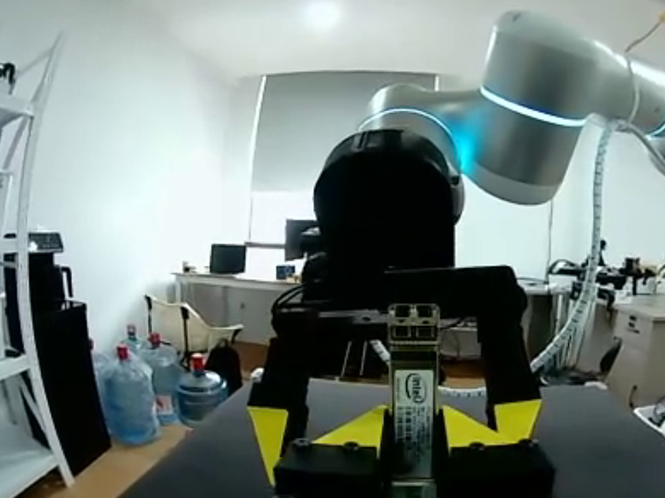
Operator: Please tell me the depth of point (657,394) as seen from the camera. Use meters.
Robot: 1.2 m.
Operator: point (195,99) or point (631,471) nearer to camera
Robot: Point (631,471).
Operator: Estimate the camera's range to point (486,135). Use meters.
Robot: 0.3 m.
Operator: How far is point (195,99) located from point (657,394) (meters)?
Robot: 3.9 m.
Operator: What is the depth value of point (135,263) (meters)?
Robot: 2.2 m.
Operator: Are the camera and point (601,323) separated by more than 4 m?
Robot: No.
